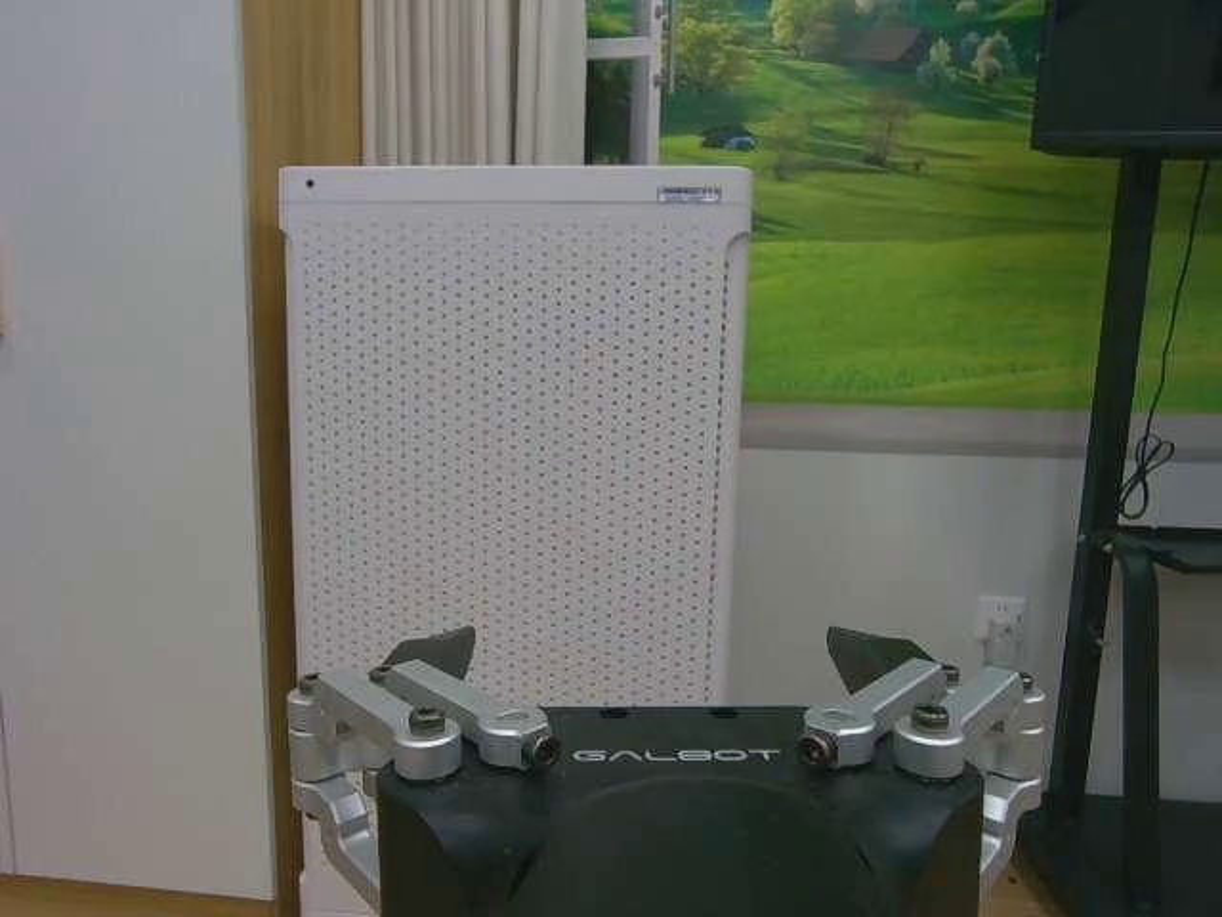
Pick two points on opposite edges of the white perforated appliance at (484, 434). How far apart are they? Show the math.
True span ≈ 54.2 cm
Endpoints: (290, 432), (737, 437)
Span in pixels = √((737 - 290)² + (437 - 432)²) = 447 px
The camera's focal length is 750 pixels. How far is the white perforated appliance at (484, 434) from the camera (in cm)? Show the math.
Depth = focal length × true span / span in pixels = 750 × 54.2 / 447 = 90.9 cm
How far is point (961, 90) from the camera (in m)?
1.24
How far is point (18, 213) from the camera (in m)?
0.95
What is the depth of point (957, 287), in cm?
128.5
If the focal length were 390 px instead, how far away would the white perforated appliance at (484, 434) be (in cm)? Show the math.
Depth = focal length × true span / span in pixels = 390 × 54.2 / 447 = 47.3 cm
